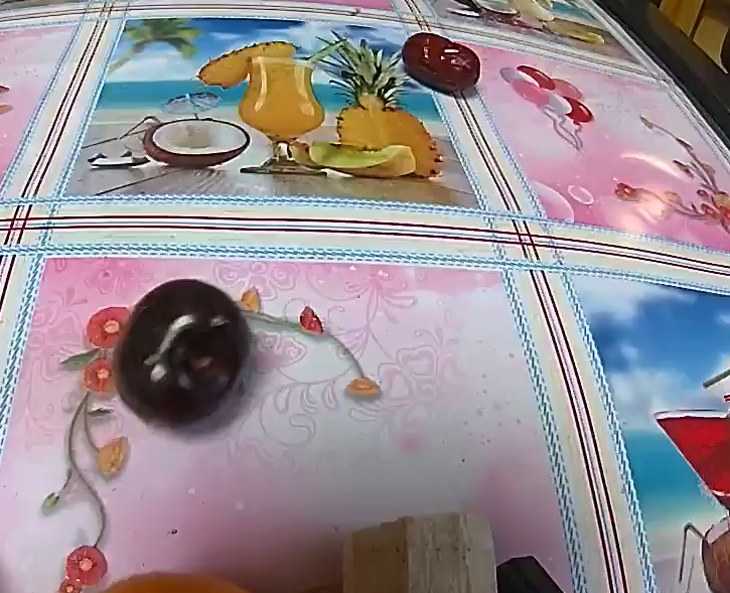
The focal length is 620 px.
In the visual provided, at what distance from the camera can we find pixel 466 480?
0.13 m

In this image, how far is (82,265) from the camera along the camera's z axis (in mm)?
149

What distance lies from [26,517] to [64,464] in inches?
0.56

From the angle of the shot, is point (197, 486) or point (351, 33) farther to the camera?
point (351, 33)

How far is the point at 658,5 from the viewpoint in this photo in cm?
123.9

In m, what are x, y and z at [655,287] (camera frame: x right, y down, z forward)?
(0.094, -0.006, 0.184)

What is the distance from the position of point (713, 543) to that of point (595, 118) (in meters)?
0.18

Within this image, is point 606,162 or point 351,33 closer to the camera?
point 606,162

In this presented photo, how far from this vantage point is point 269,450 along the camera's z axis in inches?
4.93

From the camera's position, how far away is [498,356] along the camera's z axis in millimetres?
153

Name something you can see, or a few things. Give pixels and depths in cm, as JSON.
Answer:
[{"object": "dark plum", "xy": [183, 349], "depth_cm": 11.2}, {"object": "red date", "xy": [441, 60], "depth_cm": 22.7}]

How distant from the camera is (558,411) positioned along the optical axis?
14.6 centimetres

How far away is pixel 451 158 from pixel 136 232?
4.19 inches

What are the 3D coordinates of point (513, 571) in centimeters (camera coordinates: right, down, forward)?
(2.8, 4.7, 10.1)

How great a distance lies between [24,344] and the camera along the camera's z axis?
5.12 inches

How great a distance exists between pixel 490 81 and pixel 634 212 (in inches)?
3.36

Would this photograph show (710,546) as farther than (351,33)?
No

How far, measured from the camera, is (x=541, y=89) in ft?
0.85
